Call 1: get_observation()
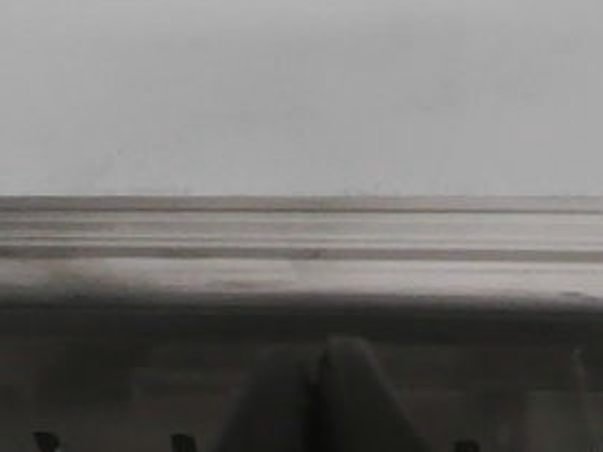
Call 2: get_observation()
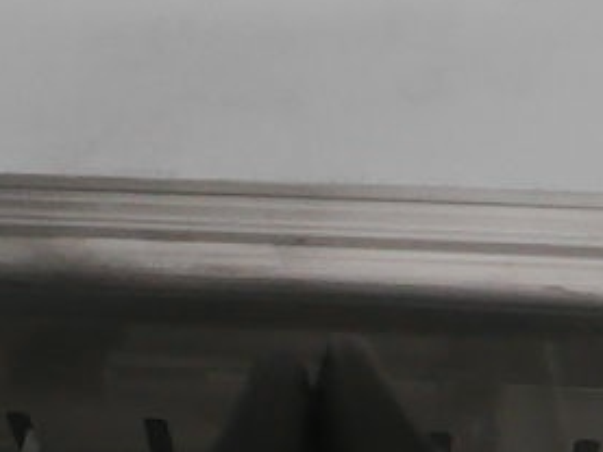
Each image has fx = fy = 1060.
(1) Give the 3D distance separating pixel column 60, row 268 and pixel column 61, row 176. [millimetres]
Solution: 19
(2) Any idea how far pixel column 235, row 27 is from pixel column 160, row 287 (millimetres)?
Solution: 53
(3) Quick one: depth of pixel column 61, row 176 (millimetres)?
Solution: 213
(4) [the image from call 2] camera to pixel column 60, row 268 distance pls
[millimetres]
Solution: 205
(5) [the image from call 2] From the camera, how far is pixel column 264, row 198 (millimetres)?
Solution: 208
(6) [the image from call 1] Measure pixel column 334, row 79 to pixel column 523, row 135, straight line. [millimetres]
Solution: 39
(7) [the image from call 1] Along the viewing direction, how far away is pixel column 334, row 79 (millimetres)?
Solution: 209
